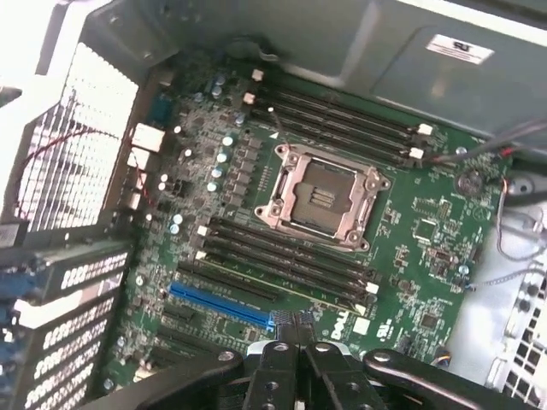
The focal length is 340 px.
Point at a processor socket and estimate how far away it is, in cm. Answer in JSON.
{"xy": [323, 196], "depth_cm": 29.0}
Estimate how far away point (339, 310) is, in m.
0.293
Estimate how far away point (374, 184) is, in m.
0.282
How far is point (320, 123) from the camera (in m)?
0.286
